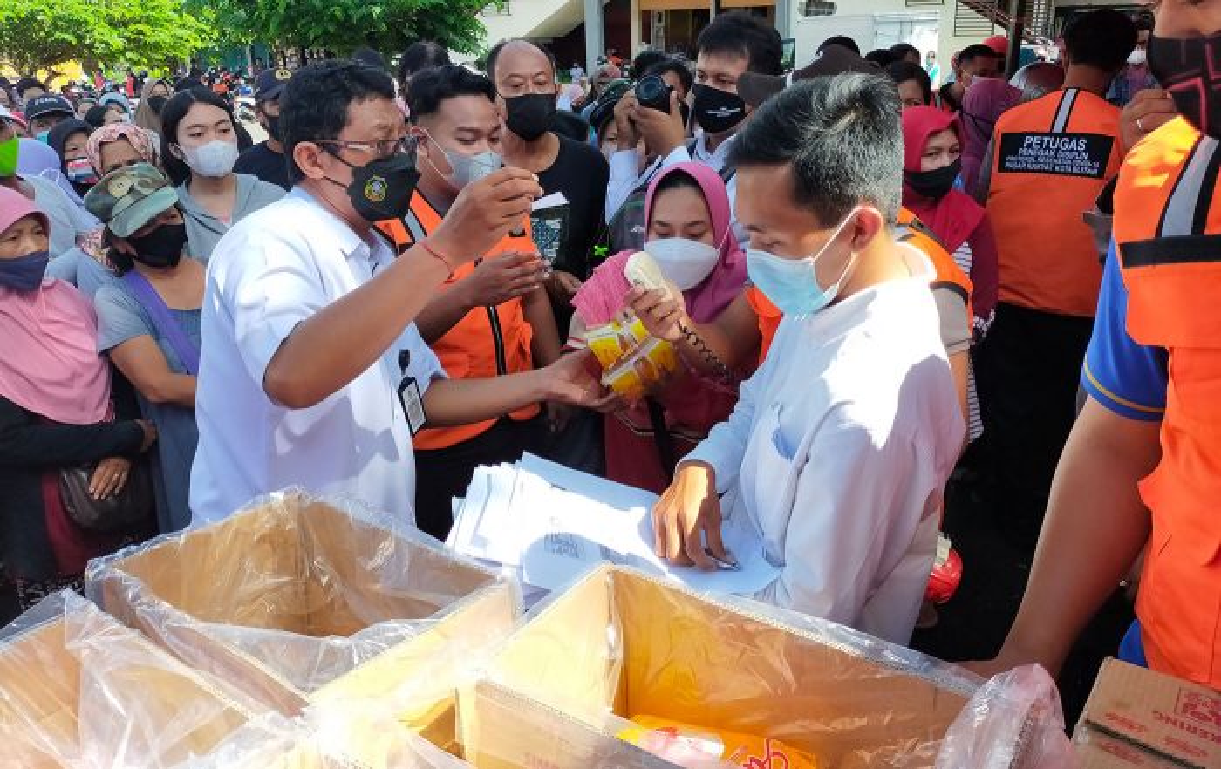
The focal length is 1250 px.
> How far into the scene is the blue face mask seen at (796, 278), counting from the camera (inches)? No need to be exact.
About 52 in.
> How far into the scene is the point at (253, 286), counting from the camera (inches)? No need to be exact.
About 54 in.
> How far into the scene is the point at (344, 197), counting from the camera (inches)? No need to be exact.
About 62 in.
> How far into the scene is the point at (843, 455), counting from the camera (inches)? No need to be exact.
About 47 in.
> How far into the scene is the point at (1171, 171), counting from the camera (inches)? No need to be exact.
About 41 in.
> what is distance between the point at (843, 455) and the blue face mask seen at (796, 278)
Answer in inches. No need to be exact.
About 9 in.
